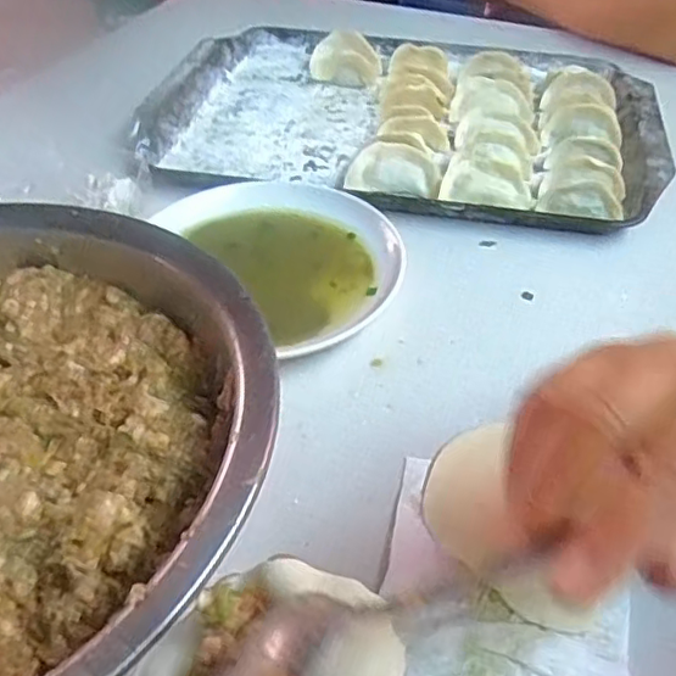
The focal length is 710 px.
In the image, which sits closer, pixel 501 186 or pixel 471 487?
pixel 471 487

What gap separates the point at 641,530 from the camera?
7.24 inches

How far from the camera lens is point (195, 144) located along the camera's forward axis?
0.584 m

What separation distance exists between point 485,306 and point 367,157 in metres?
0.159

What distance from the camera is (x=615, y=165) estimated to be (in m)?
0.518

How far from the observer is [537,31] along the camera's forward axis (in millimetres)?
757

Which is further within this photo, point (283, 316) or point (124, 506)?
point (283, 316)

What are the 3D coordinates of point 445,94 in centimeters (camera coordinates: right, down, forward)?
(9.6, -21.7, 61.9)

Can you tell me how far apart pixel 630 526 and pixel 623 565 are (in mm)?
10

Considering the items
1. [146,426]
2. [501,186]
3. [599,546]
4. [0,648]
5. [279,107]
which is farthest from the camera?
[279,107]

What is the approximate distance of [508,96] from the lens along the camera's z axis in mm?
603

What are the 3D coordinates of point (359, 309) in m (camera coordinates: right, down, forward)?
(0.014, -0.017, 0.425)

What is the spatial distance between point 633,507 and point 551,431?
0.100ft

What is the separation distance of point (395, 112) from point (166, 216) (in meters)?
0.207

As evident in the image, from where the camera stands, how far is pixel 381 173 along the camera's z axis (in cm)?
52.3

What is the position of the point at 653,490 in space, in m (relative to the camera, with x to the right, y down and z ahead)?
(0.085, 0.041, 0.186)

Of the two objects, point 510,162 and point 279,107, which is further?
point 279,107

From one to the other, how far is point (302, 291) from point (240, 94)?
28.8 cm

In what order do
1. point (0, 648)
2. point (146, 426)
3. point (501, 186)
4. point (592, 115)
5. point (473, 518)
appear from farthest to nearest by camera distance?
1. point (592, 115)
2. point (501, 186)
3. point (473, 518)
4. point (146, 426)
5. point (0, 648)

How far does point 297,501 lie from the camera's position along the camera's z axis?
345 millimetres

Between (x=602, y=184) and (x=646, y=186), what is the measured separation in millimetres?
38

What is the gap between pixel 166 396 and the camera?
1.012 feet

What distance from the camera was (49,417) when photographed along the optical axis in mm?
302
